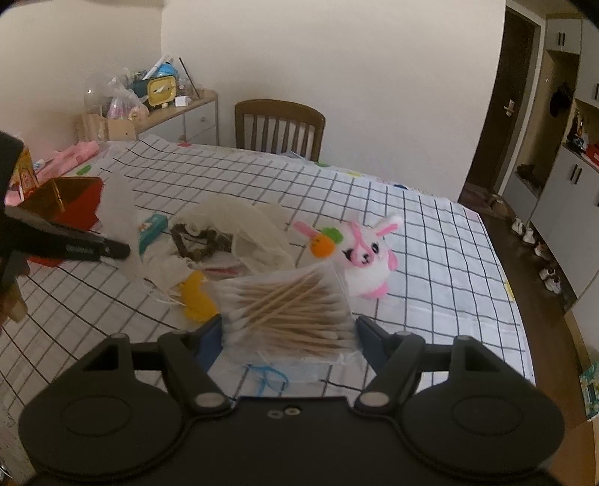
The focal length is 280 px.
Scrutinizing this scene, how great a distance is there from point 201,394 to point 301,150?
1228 millimetres

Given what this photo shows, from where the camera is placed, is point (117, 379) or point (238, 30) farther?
point (238, 30)

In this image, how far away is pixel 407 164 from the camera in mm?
1204

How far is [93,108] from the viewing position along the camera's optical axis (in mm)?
704

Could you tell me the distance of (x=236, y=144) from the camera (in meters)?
1.275

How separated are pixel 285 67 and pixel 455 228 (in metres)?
1.028

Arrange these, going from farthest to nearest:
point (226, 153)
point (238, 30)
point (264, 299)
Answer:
point (238, 30) > point (226, 153) > point (264, 299)

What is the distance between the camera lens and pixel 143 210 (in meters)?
0.447

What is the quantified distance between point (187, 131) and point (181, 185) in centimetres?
68.1

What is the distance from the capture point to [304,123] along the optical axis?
111.6cm

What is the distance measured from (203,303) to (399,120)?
1.184 m

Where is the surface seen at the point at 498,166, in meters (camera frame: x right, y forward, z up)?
(2.221, 2.310, 0.956)

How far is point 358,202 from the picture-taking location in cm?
51.4

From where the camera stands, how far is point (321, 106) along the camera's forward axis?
44.56 inches

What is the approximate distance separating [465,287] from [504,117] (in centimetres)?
289.8

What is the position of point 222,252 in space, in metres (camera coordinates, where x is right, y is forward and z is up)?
(-0.099, 0.379, 0.004)

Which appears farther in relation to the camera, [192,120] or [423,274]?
[192,120]

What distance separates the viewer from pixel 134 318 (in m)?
0.281

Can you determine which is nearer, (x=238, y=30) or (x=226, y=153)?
(x=226, y=153)

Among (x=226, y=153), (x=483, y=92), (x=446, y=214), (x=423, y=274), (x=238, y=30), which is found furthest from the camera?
(x=238, y=30)

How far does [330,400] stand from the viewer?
2.28 inches

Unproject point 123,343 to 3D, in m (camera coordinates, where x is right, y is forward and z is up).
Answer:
(-0.056, 0.076, -0.029)

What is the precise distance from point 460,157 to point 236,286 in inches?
53.30
